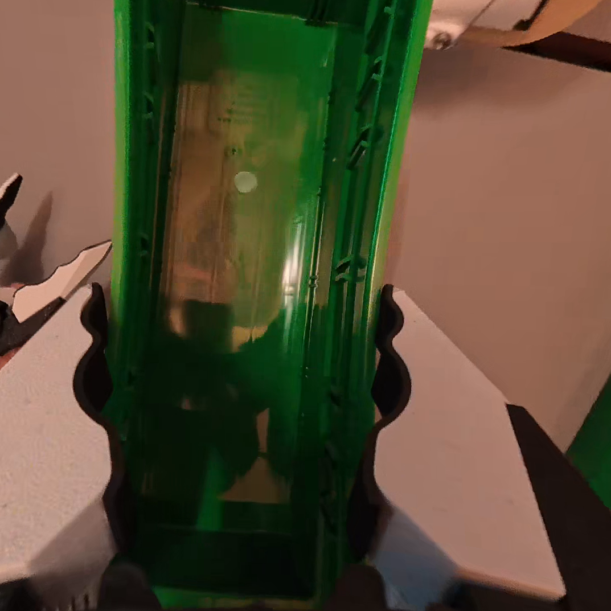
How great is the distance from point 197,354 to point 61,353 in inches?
4.43

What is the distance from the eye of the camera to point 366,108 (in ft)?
0.578

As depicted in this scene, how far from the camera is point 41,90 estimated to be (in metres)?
0.425

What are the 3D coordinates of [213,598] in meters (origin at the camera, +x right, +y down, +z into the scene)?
(-0.035, 0.107, 0.159)

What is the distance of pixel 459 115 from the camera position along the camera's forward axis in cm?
43.5

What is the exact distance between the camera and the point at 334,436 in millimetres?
167

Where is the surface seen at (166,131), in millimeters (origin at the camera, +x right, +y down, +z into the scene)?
(-62, -74, 193)

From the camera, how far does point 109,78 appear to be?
424mm

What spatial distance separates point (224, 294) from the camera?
208 millimetres

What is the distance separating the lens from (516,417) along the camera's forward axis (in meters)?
0.090

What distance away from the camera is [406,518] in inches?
2.68

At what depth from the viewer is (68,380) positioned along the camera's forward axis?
3.36 inches

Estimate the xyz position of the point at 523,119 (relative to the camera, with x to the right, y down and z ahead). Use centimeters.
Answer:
(17.9, -15.8, 43.6)
